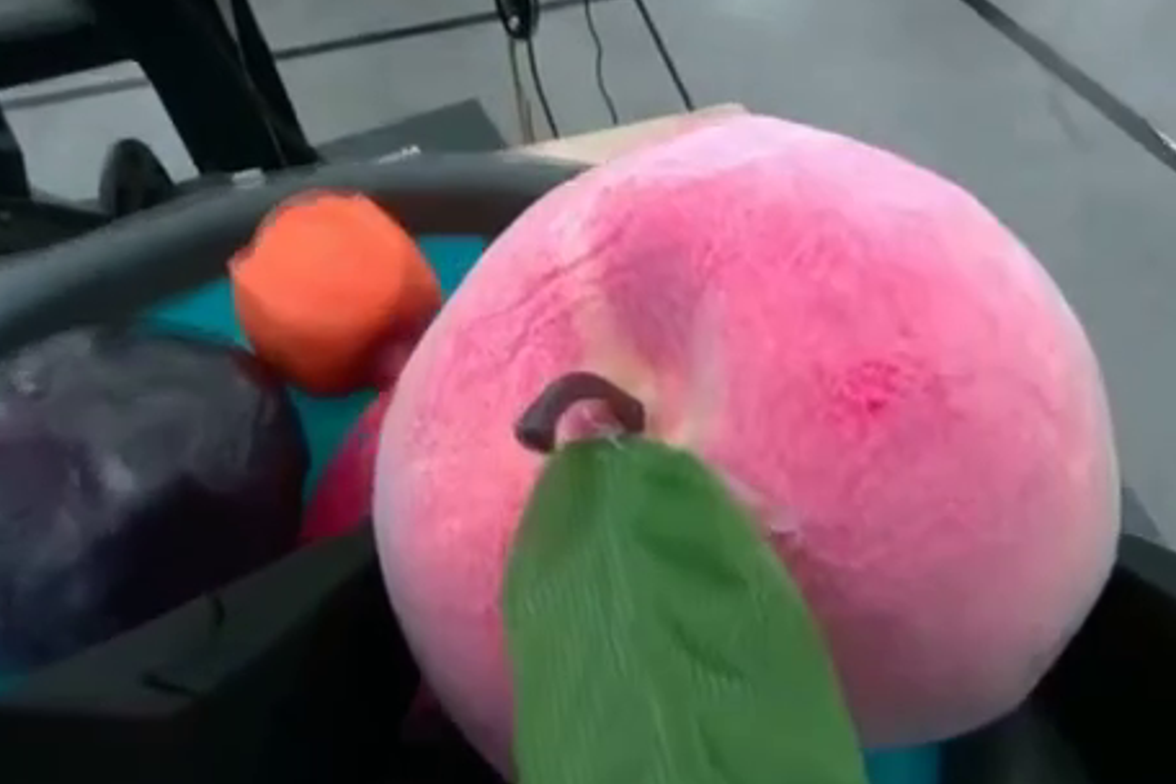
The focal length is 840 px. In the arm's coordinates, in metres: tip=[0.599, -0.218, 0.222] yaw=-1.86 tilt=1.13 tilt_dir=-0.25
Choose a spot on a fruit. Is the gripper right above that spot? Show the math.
Fruit: pixel (470, 566)
Going straight down, the gripper lands at: (733, 532)
Error right in the image ≈ -0.024 m
Error up in the image ≈ -0.025 m
Image right, in the arm's axes = (cos(yaw), sin(yaw)) = (cos(-1.86), sin(-1.86)) = (-0.285, -0.958)
Image up, in the arm's axes = (-sin(yaw), cos(yaw)) = (0.958, -0.285)
Move = error right × image right + error up × image up = -0.024 × (-0.285, -0.958) + (-0.025) × (0.958, -0.285) = (-0.017, 0.030) m
Target = tip + move = (0.599, -0.218) + (-0.017, 0.030) = (0.582, -0.188) m
Length of the move = √((-0.017)² + 0.030²) = 0.034 m
Lined up (within 0.02 m)? 0.034 ≥ 0.02, so no
